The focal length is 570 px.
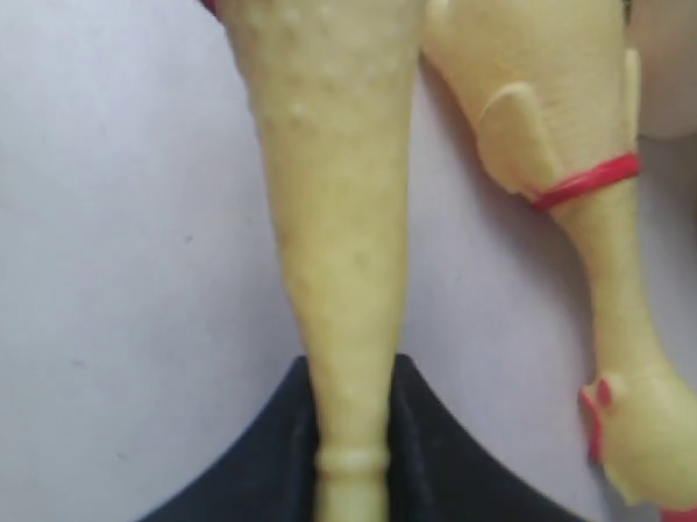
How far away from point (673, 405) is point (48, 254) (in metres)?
0.268

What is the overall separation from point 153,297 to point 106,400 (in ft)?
0.147

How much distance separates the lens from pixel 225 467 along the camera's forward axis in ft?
0.255

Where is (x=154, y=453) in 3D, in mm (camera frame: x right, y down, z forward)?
(-78, 78, 237)

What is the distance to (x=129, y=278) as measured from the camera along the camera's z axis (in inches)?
9.71

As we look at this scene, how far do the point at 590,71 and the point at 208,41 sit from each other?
175 millimetres

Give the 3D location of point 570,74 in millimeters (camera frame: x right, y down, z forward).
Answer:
(95, -80, 244)

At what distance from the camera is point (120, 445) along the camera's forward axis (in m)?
0.234

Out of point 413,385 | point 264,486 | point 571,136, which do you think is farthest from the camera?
point 571,136

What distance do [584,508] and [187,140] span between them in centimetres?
25.5

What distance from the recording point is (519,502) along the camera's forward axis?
67 mm

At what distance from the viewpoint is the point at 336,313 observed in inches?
3.70

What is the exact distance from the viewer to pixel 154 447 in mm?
237

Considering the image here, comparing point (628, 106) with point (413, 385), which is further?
point (628, 106)

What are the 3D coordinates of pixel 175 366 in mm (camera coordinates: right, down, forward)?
(-73, 45, 245)

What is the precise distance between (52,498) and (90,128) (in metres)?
0.152

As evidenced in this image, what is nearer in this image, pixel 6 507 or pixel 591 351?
pixel 6 507

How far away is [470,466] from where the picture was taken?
0.250 ft

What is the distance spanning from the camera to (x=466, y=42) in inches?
10.21

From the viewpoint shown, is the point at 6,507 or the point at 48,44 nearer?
the point at 6,507

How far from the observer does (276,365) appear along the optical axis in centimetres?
25.5

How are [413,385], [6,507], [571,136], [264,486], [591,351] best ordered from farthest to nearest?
[591,351]
[571,136]
[6,507]
[413,385]
[264,486]

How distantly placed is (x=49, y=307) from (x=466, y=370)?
0.609 ft
